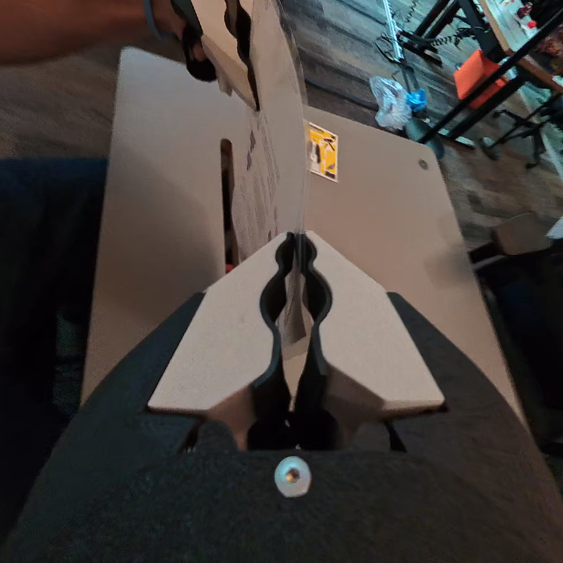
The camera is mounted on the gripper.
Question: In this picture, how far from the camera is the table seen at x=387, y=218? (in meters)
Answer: ~0.634 meters

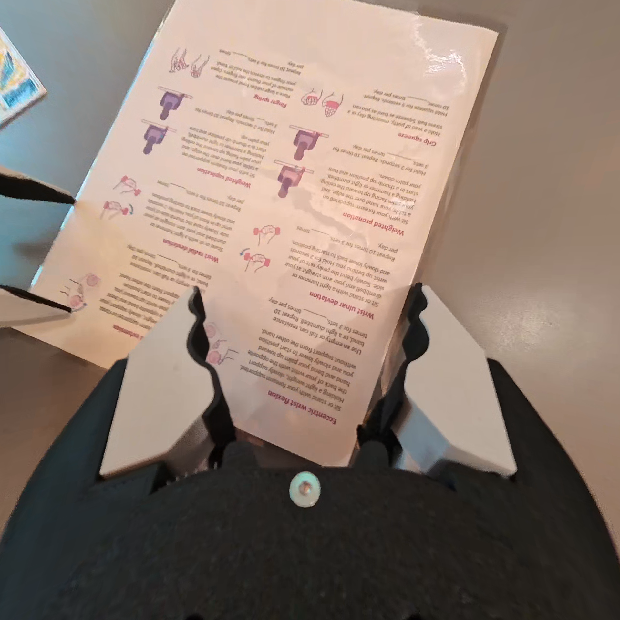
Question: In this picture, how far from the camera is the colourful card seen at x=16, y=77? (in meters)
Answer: ~0.187 meters

